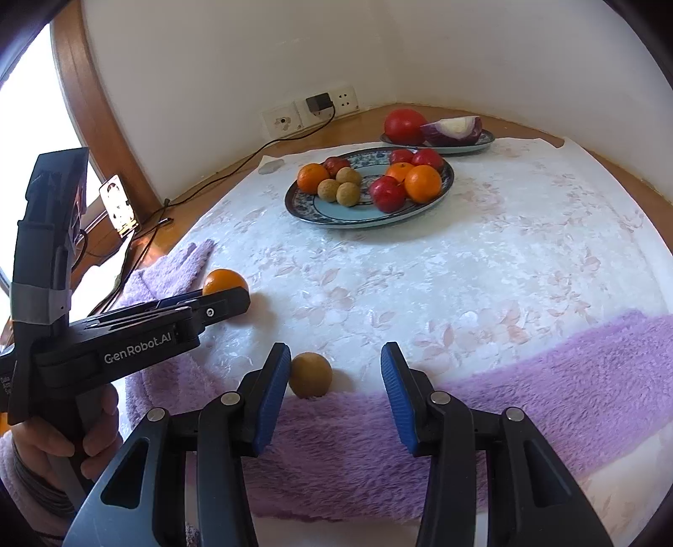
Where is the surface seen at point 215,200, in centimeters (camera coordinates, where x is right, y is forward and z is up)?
(-21.4, 40.4, 14.5)

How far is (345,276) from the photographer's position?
7.28 inches

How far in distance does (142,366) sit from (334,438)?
8.4cm

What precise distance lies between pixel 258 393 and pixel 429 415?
0.057 metres

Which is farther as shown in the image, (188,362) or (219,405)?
(188,362)

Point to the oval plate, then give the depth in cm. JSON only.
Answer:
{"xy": [337, 208], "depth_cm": 24.3}

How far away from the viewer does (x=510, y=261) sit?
154 mm

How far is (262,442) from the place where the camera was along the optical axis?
66 millimetres

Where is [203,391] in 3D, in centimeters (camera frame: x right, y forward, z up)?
(-7.4, 12.1, -6.1)

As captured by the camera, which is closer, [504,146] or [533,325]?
[533,325]

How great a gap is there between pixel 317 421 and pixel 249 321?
10.1cm

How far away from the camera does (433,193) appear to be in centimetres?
18.9

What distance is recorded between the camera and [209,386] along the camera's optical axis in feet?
0.412

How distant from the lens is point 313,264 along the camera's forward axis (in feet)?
0.669

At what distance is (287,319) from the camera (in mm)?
172

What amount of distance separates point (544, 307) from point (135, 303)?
0.368 metres

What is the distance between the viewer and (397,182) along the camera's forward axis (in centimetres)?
20.3

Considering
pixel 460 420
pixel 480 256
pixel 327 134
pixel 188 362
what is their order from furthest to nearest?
1. pixel 327 134
2. pixel 480 256
3. pixel 188 362
4. pixel 460 420
